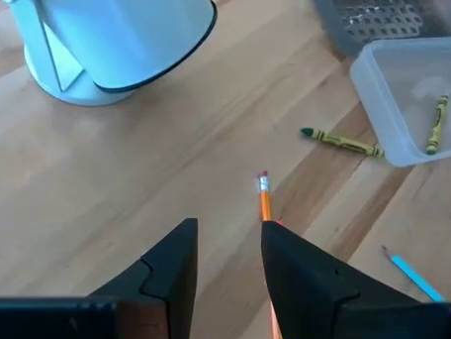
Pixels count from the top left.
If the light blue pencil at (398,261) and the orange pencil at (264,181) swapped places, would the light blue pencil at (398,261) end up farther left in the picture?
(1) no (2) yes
2
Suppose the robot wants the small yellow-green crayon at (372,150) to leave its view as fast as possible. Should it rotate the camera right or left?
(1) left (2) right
1
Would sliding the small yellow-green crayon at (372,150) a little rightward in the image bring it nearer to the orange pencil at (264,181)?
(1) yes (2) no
2
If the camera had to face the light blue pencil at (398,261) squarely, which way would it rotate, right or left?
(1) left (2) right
2
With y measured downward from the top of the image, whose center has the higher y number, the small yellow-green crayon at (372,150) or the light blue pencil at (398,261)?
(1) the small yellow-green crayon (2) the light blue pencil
2
